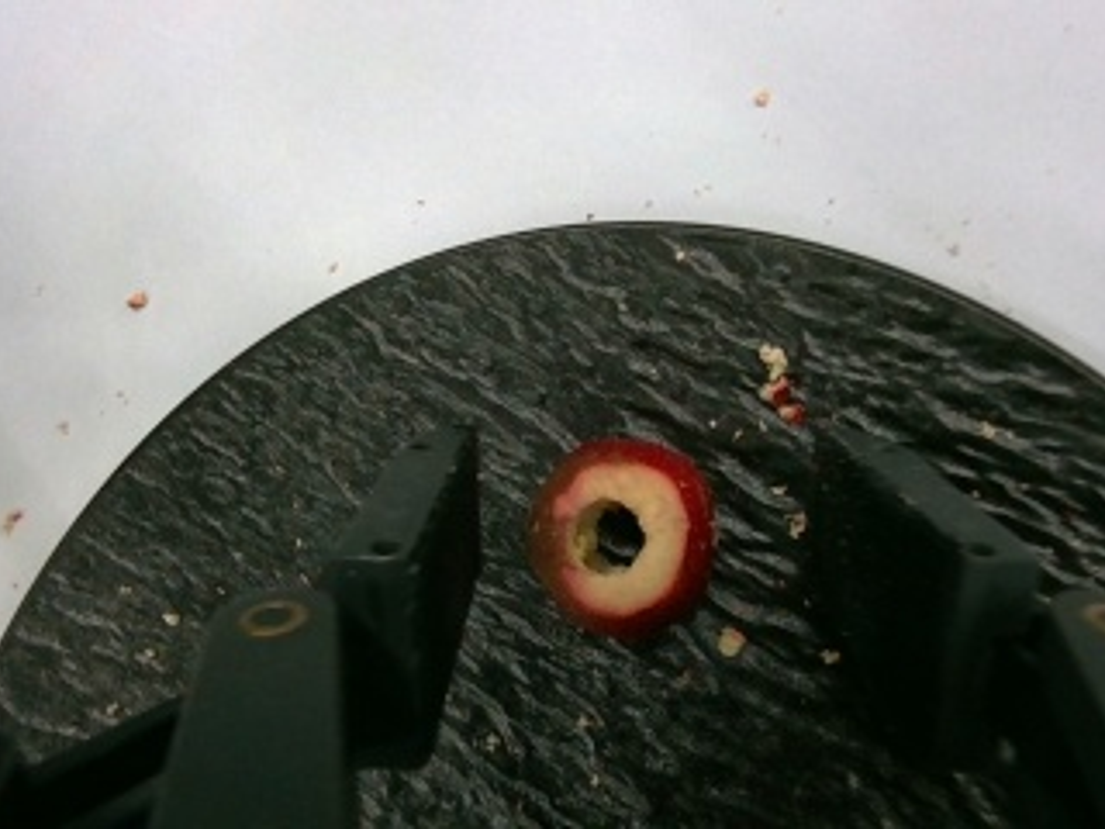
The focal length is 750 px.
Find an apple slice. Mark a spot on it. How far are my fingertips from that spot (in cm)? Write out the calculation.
Where the fingertips would meet: at (637, 457), depth ≈ 11.2 cm
Apple slice: at (623, 537), depth ≈ 11.0 cm
Ahead = object depth - fingertip depth = 11.0 - 11.2 = -0.2 cm
Right of the fingertips ≈ -0.2 cm
Down from the fingertips ≈ 1.2 cm
Straight-line distance = √(ahead² + right² + down²) = √((-0.2)² + (-0.2)² + 1.2²) = 1.2 cm
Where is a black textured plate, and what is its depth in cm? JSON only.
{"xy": [568, 336], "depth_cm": 12.7}
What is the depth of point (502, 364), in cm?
12.9
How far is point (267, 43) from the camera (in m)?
0.19
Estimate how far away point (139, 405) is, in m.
0.16
